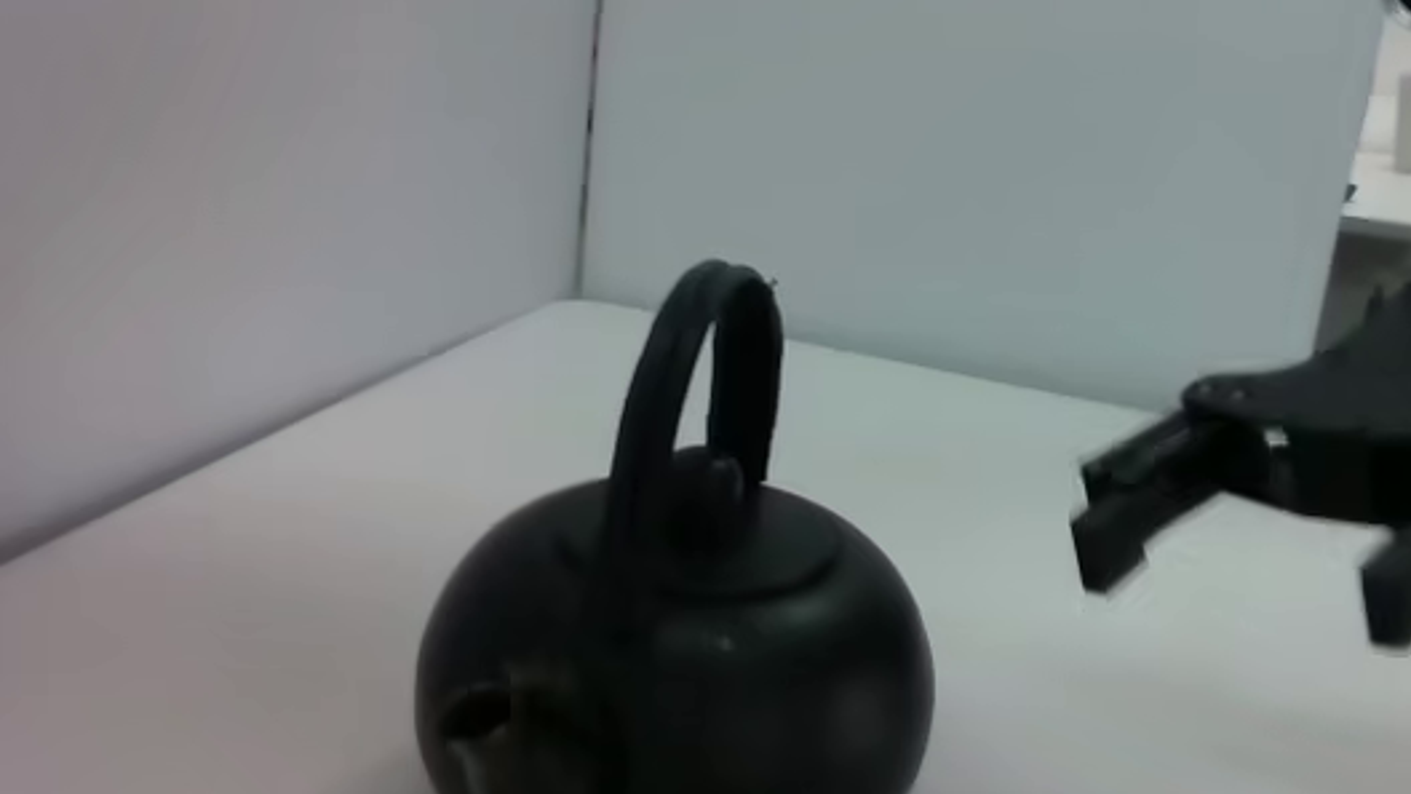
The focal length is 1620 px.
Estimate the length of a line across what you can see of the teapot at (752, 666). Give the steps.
True size ≈ 12.0 cm
Edge pixels: (538, 501), (908, 787)
Apparent size = √((908 - 538)² + (787 - 501)²) = 468 px
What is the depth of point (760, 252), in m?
0.89
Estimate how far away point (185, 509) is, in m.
0.60
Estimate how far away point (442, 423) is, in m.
0.72
